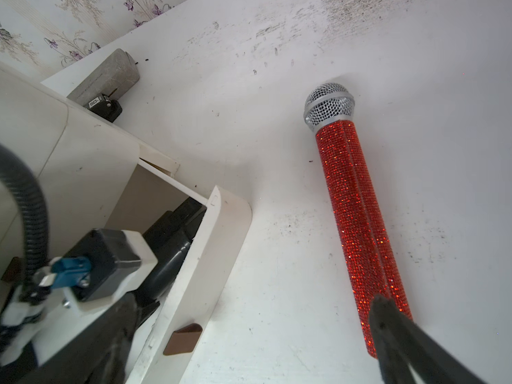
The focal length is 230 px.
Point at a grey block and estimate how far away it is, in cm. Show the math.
Location: (113, 78)
Opposite edges: (93, 71), (119, 97)
Apparent size = √((119 − 93)² + (97 − 71)²) = 37 px
Actual size ≈ 6.9 cm
Depth = focal length × actual size / apparent size = 230 × 6.9 / 37 = 42.9 cm
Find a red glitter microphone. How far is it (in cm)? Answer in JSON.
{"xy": [373, 273], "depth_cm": 18.4}
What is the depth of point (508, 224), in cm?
19.0
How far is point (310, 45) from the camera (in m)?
0.31
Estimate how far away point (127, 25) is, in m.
0.52
